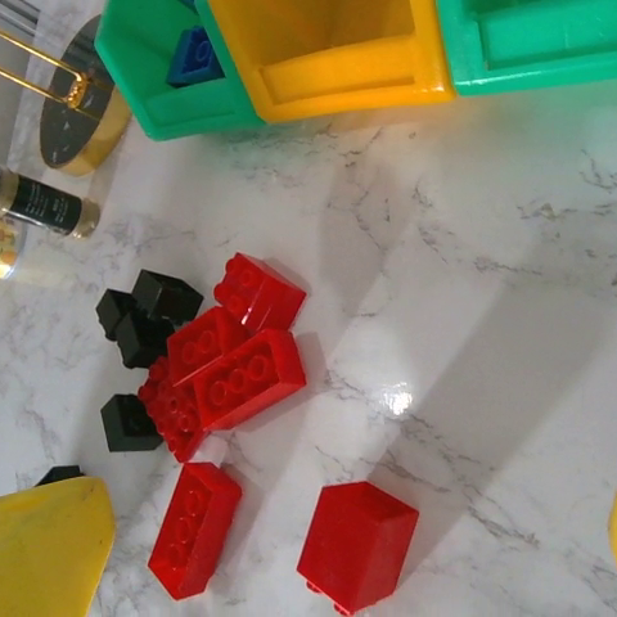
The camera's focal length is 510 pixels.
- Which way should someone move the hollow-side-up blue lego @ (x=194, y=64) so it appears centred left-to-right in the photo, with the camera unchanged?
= right
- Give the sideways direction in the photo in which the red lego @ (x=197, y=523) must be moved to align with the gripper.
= right
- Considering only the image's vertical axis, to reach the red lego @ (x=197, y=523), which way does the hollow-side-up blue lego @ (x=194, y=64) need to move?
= down
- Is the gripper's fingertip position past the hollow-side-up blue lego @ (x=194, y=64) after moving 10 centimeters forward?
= No
